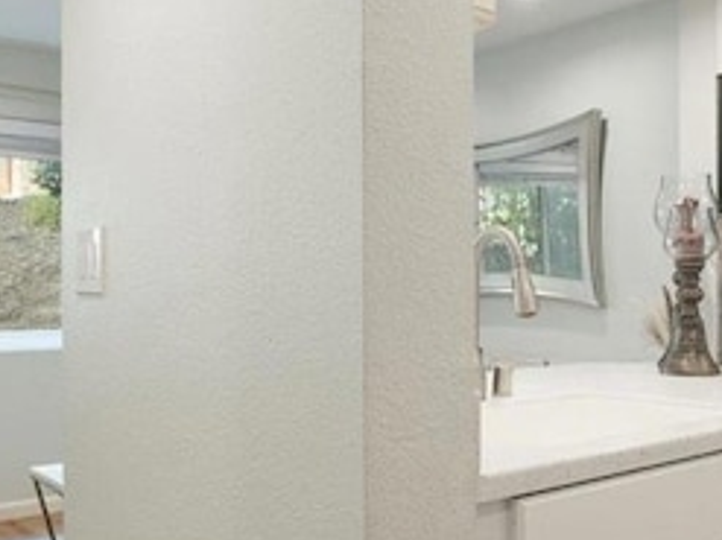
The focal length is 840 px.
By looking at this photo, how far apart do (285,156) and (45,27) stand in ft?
11.0

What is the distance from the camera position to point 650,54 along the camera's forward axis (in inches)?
115

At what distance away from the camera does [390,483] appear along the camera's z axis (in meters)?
0.92

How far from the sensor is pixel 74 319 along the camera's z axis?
5.43 feet

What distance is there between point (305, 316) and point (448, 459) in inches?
9.4

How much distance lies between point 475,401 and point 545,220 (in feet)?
5.83

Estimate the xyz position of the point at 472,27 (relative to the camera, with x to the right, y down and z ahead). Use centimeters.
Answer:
(13, -29, 103)

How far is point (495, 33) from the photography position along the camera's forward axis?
3.13 m

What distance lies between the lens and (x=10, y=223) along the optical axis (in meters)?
4.39

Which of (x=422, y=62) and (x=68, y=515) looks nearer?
(x=422, y=62)

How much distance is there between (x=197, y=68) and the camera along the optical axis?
48.8 inches

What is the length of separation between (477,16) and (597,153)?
1.69 metres

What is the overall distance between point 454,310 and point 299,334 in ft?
0.62

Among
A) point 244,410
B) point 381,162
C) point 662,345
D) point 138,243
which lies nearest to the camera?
point 381,162

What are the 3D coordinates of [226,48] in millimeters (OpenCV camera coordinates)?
(-185, -303, 1170)

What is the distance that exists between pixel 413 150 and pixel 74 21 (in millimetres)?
1005

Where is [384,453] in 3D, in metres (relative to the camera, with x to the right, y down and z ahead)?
(0.03, 0.20, 0.92)

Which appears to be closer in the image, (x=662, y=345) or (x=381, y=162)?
(x=381, y=162)

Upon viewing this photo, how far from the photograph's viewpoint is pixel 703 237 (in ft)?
7.81

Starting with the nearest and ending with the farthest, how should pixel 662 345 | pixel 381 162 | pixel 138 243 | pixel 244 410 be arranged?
pixel 381 162, pixel 244 410, pixel 138 243, pixel 662 345

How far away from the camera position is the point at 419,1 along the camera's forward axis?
0.97 m

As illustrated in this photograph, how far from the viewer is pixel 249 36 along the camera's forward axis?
1118 millimetres

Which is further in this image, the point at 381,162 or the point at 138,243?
the point at 138,243
